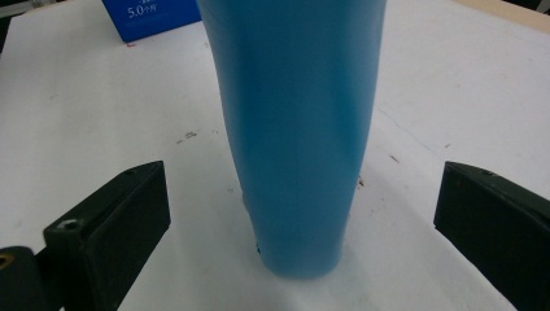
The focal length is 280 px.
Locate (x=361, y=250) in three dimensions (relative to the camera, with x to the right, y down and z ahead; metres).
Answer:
(0.047, 0.051, 0.151)

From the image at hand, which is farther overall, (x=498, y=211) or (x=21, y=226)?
(x=21, y=226)

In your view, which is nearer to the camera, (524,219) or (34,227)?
(524,219)

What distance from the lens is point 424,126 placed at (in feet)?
0.67

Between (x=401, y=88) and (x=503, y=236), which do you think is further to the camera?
(x=401, y=88)

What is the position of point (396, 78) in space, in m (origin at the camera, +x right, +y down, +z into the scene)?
(0.106, -0.067, 0.245)

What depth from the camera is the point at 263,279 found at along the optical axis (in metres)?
0.15

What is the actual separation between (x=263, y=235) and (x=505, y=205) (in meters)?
0.08

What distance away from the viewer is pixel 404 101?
224 mm

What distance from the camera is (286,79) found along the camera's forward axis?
0.07 metres

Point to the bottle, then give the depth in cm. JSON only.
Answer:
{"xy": [300, 136], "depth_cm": 8.0}

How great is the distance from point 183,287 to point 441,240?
14.0 centimetres

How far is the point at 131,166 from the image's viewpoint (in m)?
0.21

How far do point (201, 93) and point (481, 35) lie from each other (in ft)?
0.92

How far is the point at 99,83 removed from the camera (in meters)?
0.28

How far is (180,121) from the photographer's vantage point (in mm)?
234

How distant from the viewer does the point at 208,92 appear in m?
0.26

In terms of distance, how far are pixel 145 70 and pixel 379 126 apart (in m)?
0.24
